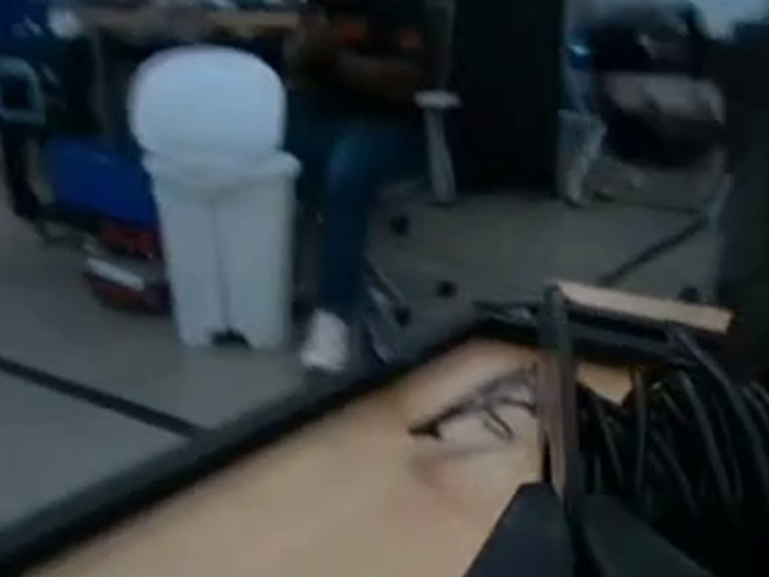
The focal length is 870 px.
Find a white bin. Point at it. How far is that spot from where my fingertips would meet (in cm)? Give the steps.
Where the fingertips would meet: at (579, 535), depth ≈ 11.0 cm
White bin: at (222, 204), depth ≈ 261.6 cm
Forward = object depth − fingertip depth = 261.6 − 11.0 = 250.6 cm
Right of the fingertips ≈ -84.8 cm
Down from the fingertips ≈ -56.3 cm
Distance = √(forward² + right² + down²) = √(250.6² + (-84.8)² + (-56.3)²) = 270.5 cm
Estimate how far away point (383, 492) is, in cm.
46.9
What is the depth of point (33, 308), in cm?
312.1
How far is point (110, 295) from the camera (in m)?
3.177
